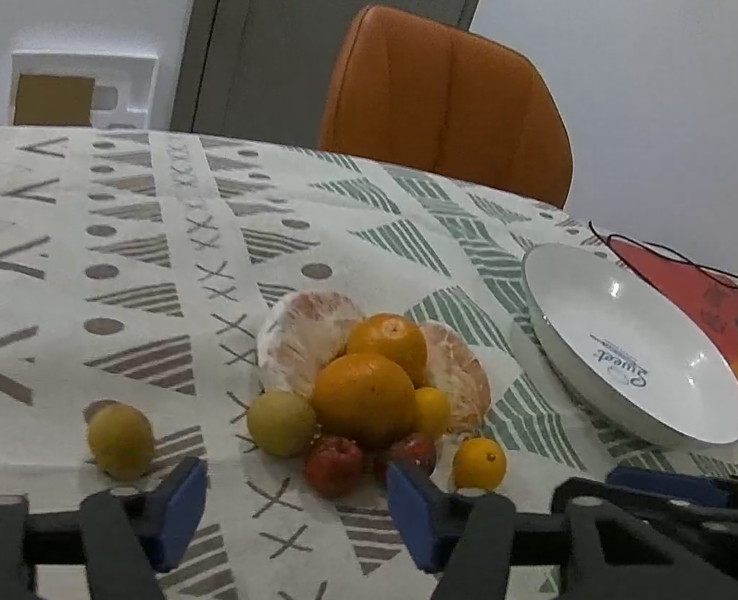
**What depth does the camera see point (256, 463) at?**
The camera is 20.2cm from point (256, 463).

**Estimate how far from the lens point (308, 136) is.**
I'd estimate 171.4cm.

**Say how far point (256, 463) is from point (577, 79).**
Somewhere around 134.5cm.

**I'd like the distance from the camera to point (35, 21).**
About 118.6cm from the camera.

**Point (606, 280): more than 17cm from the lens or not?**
yep

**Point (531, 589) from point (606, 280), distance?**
It comes to 29.5cm.

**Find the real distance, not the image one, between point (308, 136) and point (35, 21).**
I'd say 96.2cm.

